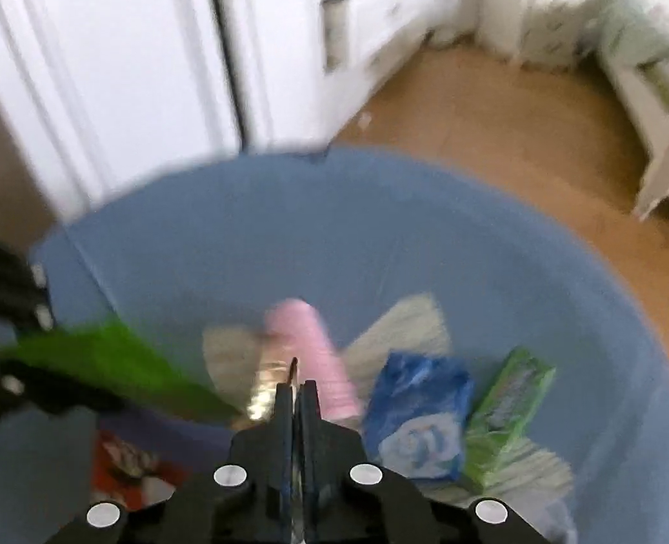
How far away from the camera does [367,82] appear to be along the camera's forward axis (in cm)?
147.3

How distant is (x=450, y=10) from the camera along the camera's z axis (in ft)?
6.856

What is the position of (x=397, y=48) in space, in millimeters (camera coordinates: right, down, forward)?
(329, -1089, 1722)

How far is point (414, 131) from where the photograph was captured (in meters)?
1.477

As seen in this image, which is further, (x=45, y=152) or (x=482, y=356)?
(x=45, y=152)

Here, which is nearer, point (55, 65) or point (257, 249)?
point (257, 249)

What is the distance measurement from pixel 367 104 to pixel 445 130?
14.06 inches

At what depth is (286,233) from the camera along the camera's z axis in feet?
1.057

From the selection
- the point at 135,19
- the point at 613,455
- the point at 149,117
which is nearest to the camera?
the point at 613,455

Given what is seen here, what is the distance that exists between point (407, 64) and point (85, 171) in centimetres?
187.5

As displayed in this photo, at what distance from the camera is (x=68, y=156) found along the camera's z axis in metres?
0.463

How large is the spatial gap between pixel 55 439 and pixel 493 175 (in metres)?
1.409

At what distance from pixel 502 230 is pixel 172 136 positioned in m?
0.595

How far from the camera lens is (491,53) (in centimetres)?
212.7

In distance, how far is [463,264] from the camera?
0.979 feet

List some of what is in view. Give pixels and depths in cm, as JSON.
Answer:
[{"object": "green gum pack", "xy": [506, 415], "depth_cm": 21.2}, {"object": "pink roller", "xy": [319, 350], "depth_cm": 24.3}, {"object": "blue packet", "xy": [415, 415], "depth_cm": 21.2}]

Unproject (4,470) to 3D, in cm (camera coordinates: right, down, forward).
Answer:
(-24.0, 14.4, 19.1)

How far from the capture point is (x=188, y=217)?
1.102 feet
